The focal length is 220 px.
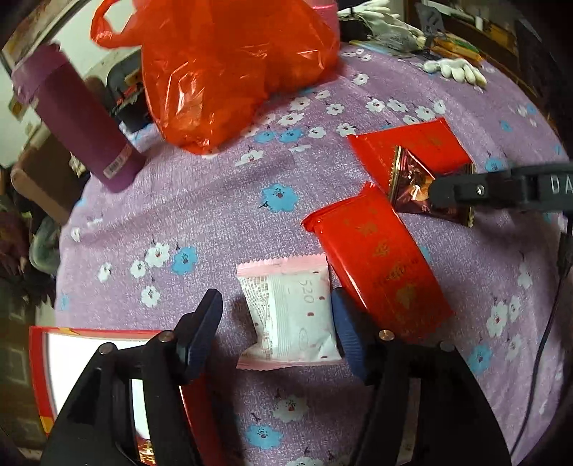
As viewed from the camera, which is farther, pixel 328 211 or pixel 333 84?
pixel 333 84

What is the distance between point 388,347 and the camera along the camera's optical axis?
66 millimetres

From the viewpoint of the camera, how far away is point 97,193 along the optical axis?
22.5 cm

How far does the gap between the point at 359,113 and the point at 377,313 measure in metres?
0.18

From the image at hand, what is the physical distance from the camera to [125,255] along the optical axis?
172mm

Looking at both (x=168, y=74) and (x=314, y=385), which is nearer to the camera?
(x=314, y=385)

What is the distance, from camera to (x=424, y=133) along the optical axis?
0.14m

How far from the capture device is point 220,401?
10.7cm

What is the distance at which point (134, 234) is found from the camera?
0.17m

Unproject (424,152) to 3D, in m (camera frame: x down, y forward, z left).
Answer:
(-0.065, 0.136, -0.117)

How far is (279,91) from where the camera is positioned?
216 mm

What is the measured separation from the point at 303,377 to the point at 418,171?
145 mm

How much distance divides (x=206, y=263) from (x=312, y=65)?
0.24 meters

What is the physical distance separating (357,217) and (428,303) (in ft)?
0.22

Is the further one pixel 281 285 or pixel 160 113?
pixel 160 113

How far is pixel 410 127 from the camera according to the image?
150mm

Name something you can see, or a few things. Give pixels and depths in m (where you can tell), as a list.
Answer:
- pink-and-white snack packet [290,315]: 0.115 m
- red plastic bag [229,68]: 0.161 m
- red-rimmed white tray [89,355]
- red bar packet [379,265]: 0.111 m
- purple flask [75,118]
- purple flowered tabletop [222,200]: 0.168 m

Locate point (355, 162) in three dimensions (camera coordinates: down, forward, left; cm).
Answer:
(-5.7, 16.0, -6.3)
